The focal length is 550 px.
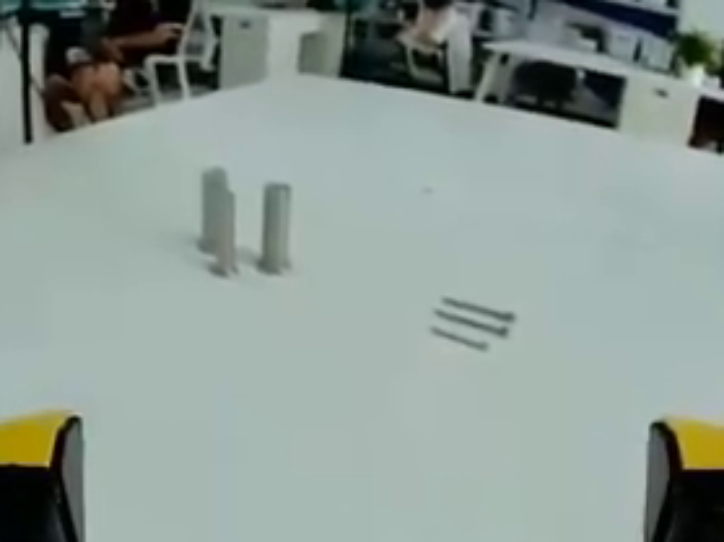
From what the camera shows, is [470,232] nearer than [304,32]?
Yes

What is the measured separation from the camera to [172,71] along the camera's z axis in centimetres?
244.3

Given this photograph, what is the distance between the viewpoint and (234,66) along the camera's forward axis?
11.782ft

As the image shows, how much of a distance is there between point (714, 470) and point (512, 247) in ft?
1.28

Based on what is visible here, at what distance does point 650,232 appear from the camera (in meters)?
0.55

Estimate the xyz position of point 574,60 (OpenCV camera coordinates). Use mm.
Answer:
(1329, -1247, 3032)

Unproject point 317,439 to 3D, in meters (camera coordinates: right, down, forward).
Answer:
(-0.021, 0.085, 0.266)

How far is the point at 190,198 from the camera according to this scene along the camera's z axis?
1.682 feet

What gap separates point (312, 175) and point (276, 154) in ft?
0.27

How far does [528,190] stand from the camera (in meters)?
0.63

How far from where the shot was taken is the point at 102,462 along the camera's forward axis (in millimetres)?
227

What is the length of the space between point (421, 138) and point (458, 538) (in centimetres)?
64.9

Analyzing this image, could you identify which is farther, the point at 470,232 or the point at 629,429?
the point at 470,232

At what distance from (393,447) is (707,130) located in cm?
386.1

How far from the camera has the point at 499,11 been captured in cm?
492.0

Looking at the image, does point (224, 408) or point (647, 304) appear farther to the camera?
point (647, 304)

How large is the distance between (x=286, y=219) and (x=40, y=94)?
2.17 meters

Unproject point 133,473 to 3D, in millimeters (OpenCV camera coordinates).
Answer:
(-102, 97, 227)

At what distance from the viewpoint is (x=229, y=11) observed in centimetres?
349.6

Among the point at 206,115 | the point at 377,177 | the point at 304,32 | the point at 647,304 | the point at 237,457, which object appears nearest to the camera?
the point at 237,457

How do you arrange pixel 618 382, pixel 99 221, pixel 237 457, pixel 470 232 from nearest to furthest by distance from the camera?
pixel 237 457, pixel 618 382, pixel 99 221, pixel 470 232

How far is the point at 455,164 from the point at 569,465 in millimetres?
493

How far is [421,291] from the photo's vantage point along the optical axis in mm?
404
